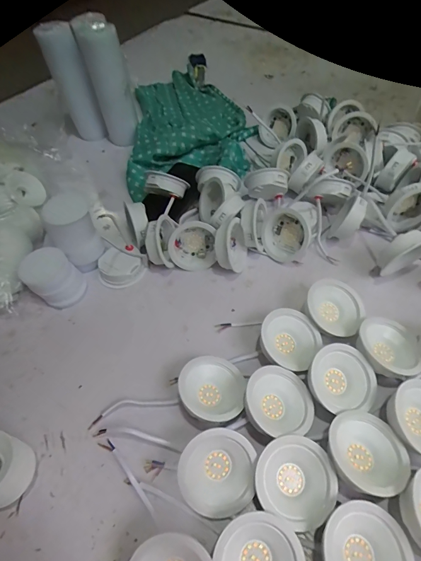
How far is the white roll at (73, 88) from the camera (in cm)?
66.3
